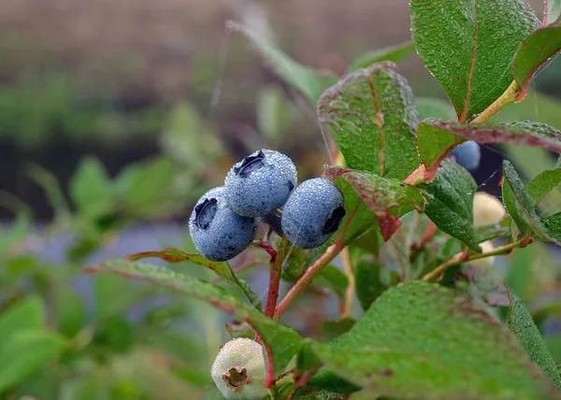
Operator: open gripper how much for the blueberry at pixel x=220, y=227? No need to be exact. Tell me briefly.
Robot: About 14 millimetres, judging by the image.
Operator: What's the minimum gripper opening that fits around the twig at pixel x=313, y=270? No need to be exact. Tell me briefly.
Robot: Somewhere near 2 millimetres.
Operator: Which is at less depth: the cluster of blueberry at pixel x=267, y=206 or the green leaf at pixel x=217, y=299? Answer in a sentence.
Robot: Pretty sure it's the green leaf.
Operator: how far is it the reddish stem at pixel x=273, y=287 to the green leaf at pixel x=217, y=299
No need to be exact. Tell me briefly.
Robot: Around 34 millimetres, point to point.
